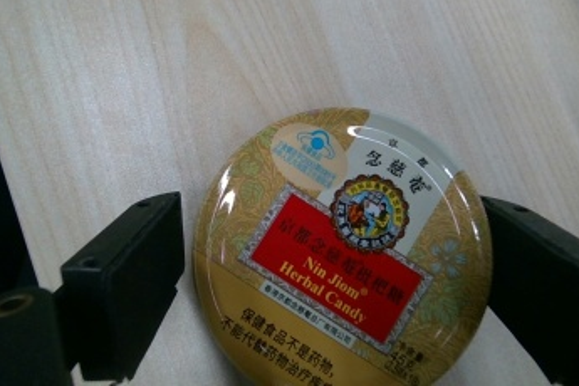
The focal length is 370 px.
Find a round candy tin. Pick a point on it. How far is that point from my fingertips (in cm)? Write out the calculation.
Where the fingertips would meet: at (316, 212), depth ≈ 11.2 cm
Round candy tin: at (341, 254), depth ≈ 7.9 cm
Forward = object depth − fingertip depth = 7.9 − 11.2 = -3.3 cm
Right of the fingertips ≈ 0.3 cm
Down from the fingertips ≈ 0.7 cm
Straight-line distance = √(forward² + right² + down²) = √((-3.3)² + 0.3² + 0.7²) = 3.4 cm
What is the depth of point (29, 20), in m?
0.113
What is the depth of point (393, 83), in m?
0.112
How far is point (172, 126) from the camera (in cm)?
11.1
